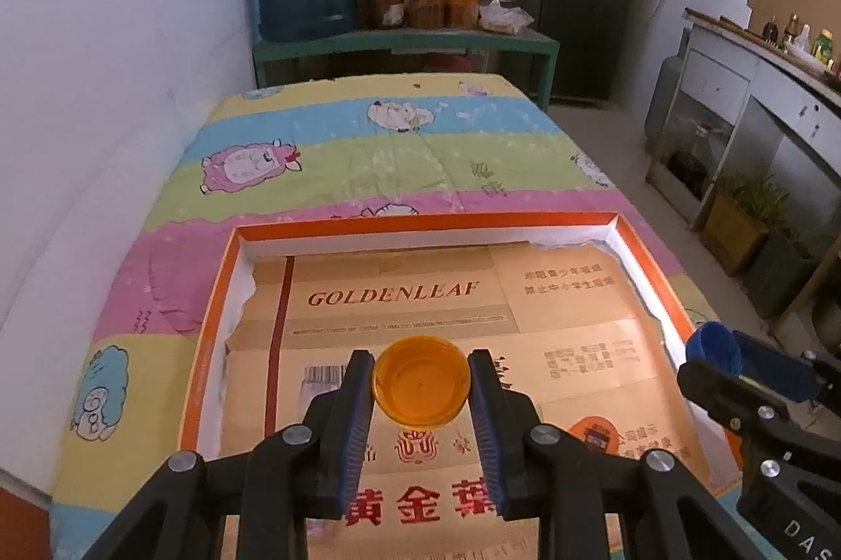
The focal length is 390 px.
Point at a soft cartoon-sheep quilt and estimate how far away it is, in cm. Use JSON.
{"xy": [383, 144], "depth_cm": 41.0}
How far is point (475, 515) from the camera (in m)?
0.16
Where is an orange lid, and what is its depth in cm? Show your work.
Location: (421, 373)
Endpoints: (421, 335), (421, 429)
Apparent size = 429 - 335 = 94 px
Real size ~ 2.9 cm
Distance = focal length * real size / apparent size = 390 * 2.9 / 94 = 12.0 cm
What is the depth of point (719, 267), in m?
1.05
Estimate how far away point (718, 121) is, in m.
1.03
